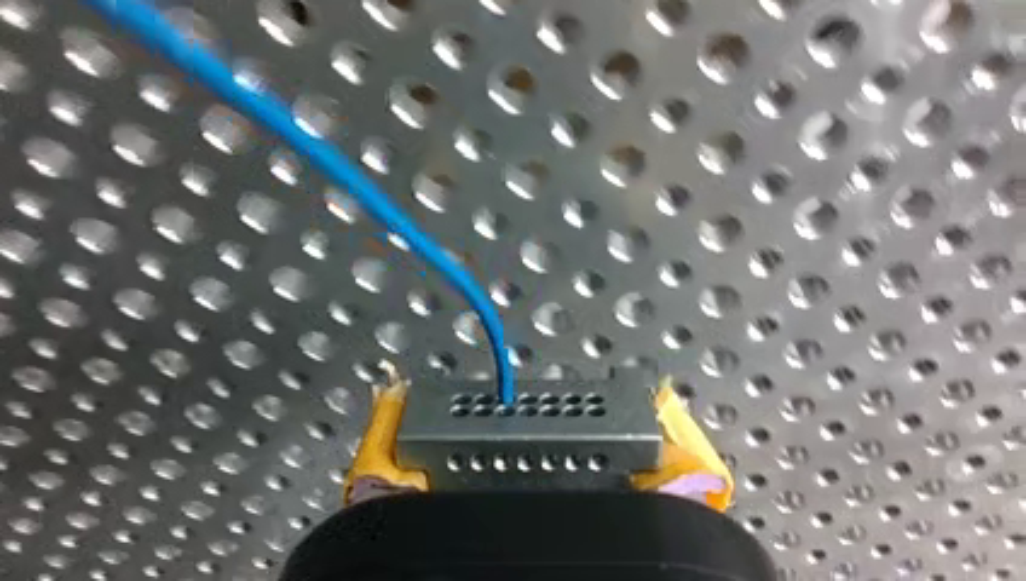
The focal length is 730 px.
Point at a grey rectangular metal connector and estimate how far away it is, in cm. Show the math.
Location: (574, 436)
Endpoints: (400, 429), (659, 429)
Span in pixels = 659 - 400 = 259 px
True span: about 4.1 cm
Depth = focal length * true span / span in pixels = 730 * 4.1 / 259 = 11.6 cm
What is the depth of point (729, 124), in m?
0.148
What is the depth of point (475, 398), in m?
0.123
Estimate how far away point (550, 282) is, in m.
0.173
